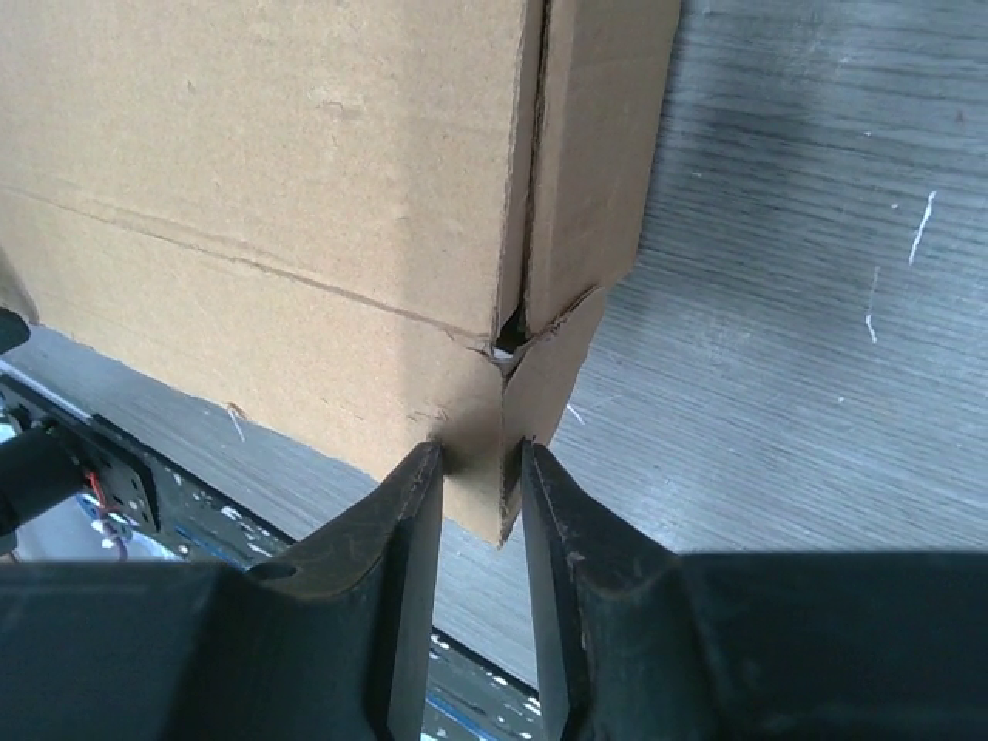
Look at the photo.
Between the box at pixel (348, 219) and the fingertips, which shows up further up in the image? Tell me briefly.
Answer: In the image, the box at pixel (348, 219) appears further up.
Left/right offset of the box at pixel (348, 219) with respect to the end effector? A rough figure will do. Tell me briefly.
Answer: About 1 in left.
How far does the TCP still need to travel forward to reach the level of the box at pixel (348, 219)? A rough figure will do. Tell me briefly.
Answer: 1 in ahead.
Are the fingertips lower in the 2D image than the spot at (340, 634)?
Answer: No.
